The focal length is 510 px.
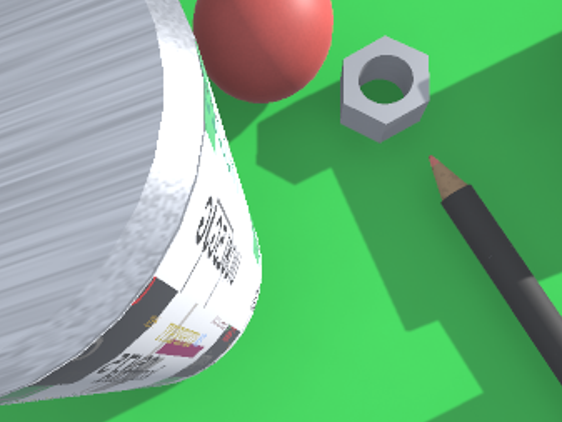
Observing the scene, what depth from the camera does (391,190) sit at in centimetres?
17.3

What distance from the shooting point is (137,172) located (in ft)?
0.191

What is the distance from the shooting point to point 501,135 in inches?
6.98

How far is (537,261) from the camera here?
0.164m

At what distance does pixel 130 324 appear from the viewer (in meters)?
0.063

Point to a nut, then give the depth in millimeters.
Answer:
[391, 69], 178 millimeters

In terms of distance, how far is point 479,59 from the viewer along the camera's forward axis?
18.6cm

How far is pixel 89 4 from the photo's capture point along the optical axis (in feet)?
0.214

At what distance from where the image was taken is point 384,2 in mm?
194

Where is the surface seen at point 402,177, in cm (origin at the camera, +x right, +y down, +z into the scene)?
(3.8, -0.9, 17.4)

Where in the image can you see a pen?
[544,326]

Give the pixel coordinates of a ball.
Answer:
(262, 24)
